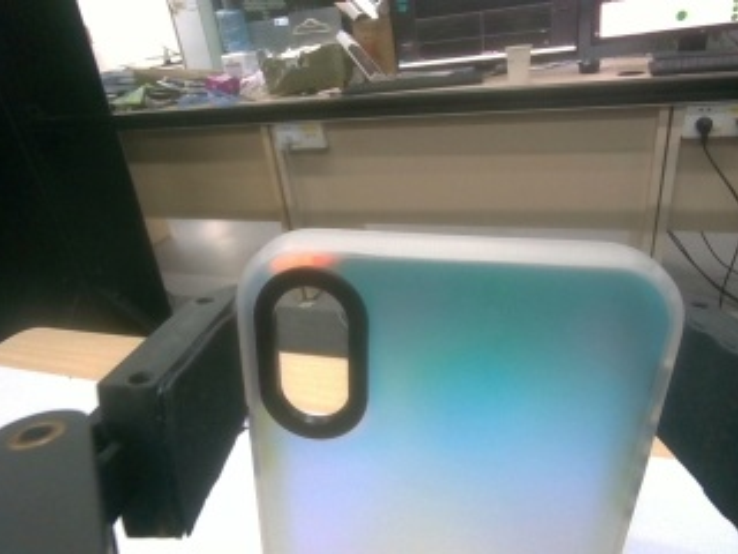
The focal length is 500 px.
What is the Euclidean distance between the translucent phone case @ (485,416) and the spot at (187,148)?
~1.89 m

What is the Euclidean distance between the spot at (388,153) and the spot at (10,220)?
~1.07 m

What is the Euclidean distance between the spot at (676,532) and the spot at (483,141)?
~1.30 m

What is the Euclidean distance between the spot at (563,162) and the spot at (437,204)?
~0.40 m

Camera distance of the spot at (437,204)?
~1.61 m

